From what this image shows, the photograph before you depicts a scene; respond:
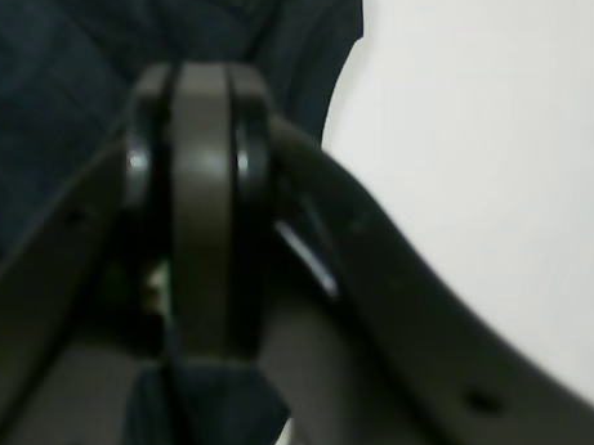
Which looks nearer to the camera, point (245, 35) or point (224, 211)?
point (224, 211)

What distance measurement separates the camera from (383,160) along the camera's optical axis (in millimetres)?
342

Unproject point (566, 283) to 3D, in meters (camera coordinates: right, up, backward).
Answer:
(0.121, -0.026, -0.346)

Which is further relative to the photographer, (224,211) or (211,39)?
(211,39)

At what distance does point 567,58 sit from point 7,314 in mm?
360

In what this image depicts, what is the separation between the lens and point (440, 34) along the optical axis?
0.363 meters

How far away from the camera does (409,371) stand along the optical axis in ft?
0.214

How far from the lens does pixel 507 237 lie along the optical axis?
1.133ft

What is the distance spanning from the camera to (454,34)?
1.195 feet

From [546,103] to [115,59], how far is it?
214 mm

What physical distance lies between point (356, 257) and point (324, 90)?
0.867ft

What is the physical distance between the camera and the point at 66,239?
0.080 meters

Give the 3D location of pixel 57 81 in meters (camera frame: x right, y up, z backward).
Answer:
(-0.101, 0.059, -0.283)

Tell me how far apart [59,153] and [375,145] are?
0.149m

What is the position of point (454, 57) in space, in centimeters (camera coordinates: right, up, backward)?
(7.8, 8.4, -36.1)

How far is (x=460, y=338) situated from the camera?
2.76 inches

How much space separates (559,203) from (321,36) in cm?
13.8

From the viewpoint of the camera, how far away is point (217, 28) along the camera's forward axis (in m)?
0.308

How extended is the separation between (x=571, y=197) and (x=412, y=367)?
0.315 metres

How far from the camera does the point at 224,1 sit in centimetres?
31.1
